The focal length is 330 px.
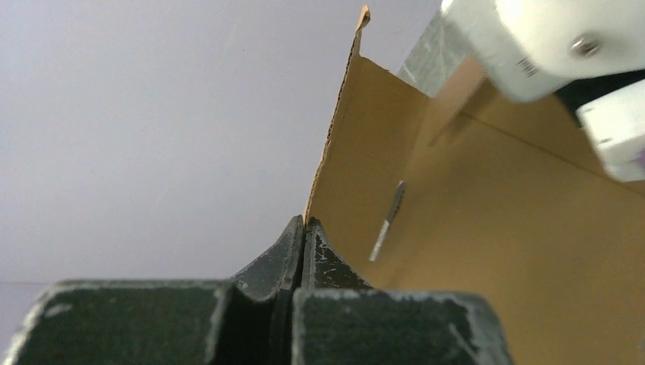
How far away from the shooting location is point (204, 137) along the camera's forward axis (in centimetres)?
57.4

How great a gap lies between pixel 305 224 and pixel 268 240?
65.3 cm

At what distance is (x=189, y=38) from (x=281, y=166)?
28.3 centimetres

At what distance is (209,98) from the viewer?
0.54m

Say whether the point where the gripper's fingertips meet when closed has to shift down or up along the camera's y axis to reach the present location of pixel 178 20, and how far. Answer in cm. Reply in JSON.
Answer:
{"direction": "up", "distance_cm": 25.3}

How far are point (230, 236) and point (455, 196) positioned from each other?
1.777 feet

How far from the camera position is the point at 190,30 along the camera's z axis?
47.8 centimetres

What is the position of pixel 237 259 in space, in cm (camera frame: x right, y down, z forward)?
(-19.4, 17.4, 75.9)

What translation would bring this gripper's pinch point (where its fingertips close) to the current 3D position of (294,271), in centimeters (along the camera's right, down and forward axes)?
(-0.1, 0.5, -6.4)

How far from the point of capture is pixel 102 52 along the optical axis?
0.46 meters

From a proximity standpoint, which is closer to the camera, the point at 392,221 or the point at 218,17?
the point at 392,221

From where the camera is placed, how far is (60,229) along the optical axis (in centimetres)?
56.3

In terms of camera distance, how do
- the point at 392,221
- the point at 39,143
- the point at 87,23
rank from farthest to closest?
the point at 39,143 → the point at 87,23 → the point at 392,221

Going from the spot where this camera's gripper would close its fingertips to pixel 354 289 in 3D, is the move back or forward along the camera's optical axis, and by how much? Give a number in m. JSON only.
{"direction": "back", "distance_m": 0.075}

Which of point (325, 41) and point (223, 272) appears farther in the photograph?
point (223, 272)

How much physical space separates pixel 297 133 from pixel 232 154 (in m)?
0.13

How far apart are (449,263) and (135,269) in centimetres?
62.8

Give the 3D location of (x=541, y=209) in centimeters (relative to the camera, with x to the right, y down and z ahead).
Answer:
(20.1, 2.3, 29.7)

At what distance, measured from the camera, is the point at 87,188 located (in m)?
0.55

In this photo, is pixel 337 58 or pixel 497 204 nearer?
pixel 497 204

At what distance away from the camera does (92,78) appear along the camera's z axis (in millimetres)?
470

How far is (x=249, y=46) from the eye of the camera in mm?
521

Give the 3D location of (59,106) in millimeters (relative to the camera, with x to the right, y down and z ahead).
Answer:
(-382, -114, 473)

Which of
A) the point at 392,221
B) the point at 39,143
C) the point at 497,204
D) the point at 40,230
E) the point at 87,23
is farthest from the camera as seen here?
the point at 40,230

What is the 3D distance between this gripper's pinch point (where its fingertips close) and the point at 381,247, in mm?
132

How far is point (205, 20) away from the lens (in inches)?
18.81

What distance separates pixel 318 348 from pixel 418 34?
695 mm
